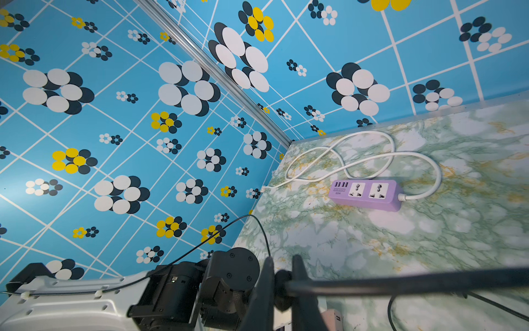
> Longest side of the lilac power strip — how long? A rough figure will do. Tell me briefly.
Roughly 150 mm at its longest.
> Give me the depth of the lilac power strip. A rough figure will do. Tell me briefly.
386 mm.
